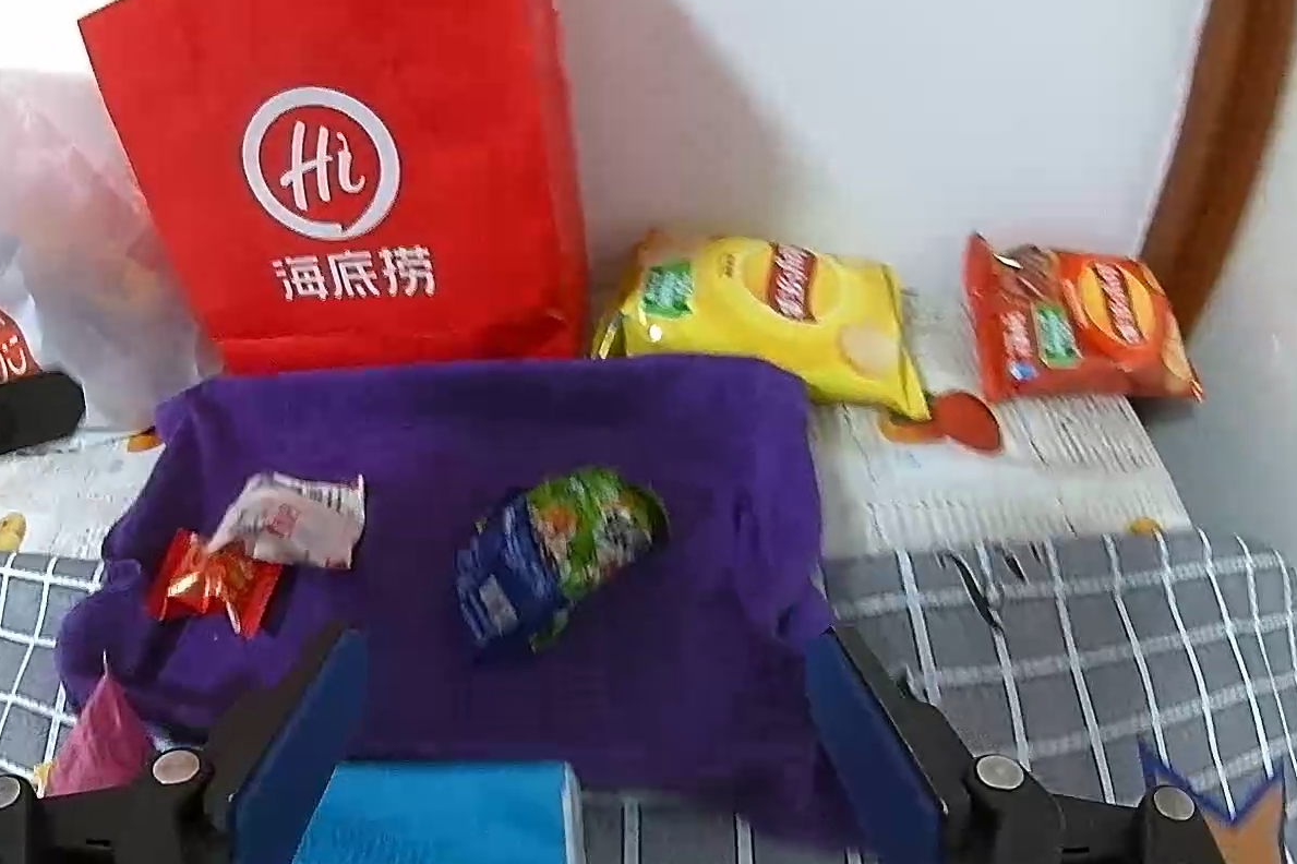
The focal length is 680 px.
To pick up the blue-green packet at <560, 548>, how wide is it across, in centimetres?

Just about 5.2 cm.

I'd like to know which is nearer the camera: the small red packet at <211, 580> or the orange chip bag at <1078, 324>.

The small red packet, it seems.

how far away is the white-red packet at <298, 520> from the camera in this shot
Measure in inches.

About 11.9 in.

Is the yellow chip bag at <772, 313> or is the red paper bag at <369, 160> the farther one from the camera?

I'd go with the yellow chip bag.

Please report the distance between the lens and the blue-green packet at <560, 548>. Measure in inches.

I'd say 10.7 in.

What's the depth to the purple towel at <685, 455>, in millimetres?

About 338 mm.

